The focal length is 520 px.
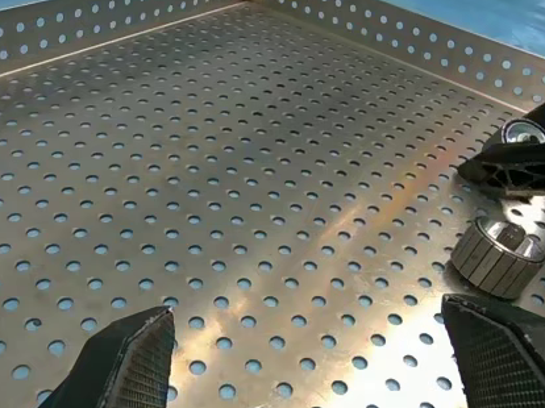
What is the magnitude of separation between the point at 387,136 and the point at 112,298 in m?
0.21

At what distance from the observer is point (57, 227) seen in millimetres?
242

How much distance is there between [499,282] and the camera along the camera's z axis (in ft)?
0.78

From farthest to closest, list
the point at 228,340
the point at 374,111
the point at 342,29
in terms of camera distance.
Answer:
the point at 342,29 → the point at 374,111 → the point at 228,340

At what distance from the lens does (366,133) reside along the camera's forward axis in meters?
0.34

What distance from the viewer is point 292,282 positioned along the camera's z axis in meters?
0.24

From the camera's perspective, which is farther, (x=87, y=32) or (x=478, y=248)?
(x=87, y=32)

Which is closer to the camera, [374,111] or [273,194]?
[273,194]

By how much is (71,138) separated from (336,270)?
0.549 ft

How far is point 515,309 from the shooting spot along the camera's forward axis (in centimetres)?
9.0

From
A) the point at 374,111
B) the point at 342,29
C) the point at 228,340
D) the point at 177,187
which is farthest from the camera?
the point at 342,29

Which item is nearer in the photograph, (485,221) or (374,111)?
(485,221)

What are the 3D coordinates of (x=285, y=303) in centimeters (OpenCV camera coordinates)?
(0.6, 4.4, 22.5)

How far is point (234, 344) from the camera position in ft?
0.67

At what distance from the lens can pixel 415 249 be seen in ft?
0.87

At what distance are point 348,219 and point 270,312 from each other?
7.9 centimetres

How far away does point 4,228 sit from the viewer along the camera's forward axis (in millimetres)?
237

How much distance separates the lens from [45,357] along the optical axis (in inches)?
7.43

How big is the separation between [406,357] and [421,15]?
0.30 metres

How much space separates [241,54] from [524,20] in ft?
1.07

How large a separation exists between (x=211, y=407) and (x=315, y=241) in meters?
0.10

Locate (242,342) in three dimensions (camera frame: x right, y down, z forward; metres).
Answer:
(-0.012, 0.056, 0.206)

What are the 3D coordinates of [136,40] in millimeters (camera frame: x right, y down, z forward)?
(-104, -125, 405)
